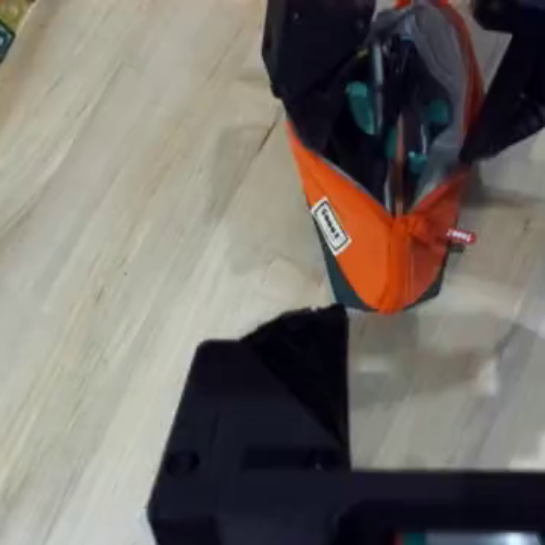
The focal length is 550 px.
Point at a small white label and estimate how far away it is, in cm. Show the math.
Location: (339, 241)
Opposite edges: (316, 204), (343, 249)
Span in the image = sqrt((343 - 316)**2 + (249 - 204)**2) = 52 px
Actual span ~ 3.5 cm
Depth = focal length * actual span / span in the image = 550 * 3.5 / 52 = 37.0 cm
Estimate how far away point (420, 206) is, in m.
0.330
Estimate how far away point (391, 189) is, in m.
0.382
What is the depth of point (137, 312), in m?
0.413
